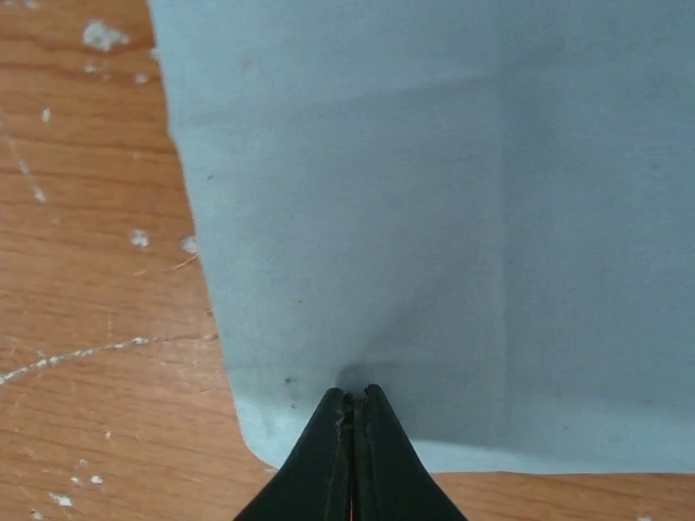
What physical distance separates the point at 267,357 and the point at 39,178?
6.3 cm

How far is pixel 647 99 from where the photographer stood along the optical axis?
0.224ft

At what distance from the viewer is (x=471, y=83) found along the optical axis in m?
0.072

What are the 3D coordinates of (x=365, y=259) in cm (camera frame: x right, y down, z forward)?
(0.4, 0.0, 8.5)

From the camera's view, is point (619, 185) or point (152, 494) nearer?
point (619, 185)

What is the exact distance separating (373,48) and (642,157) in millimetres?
49

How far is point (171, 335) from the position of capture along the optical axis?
0.098 m

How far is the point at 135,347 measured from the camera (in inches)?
3.96

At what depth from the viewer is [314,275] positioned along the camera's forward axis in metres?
0.088

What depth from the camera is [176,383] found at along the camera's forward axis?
4.01 inches

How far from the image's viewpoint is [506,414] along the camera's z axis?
0.090m

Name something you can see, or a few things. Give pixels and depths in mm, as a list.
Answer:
- pale blue cloth (434,195): 79 mm

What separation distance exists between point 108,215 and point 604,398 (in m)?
0.111

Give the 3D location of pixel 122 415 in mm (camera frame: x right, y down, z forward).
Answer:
(-57, 40, 107)

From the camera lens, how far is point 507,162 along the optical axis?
75 mm

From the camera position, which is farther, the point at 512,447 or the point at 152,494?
the point at 152,494

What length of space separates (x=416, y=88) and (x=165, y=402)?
0.300 ft
